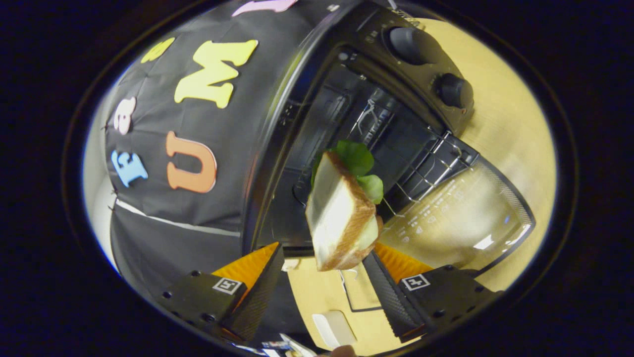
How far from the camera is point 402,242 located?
0.555 feet

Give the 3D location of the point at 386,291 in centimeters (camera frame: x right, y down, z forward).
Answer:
(4.1, 8.0, 7.0)

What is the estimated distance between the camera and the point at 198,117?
424mm

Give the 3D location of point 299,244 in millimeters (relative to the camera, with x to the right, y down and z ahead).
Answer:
(-33, 107, 217)

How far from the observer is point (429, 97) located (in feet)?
0.309

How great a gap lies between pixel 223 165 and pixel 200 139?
16.4 centimetres

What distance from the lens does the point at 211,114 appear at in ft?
1.437

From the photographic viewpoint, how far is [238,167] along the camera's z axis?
580 millimetres

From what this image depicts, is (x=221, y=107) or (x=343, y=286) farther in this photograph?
(x=221, y=107)

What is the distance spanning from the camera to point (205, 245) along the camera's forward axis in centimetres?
63.5

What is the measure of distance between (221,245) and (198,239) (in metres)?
0.152

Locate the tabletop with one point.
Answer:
(500, 114)

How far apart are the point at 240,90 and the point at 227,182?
1.409 feet

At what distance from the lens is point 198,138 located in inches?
18.44

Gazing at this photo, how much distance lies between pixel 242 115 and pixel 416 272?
2.092 feet

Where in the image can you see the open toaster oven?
[376,124]

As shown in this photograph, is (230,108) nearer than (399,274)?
No

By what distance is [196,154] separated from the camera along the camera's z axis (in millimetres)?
498

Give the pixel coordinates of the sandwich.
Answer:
(342, 218)

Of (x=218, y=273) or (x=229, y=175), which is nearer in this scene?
(x=218, y=273)
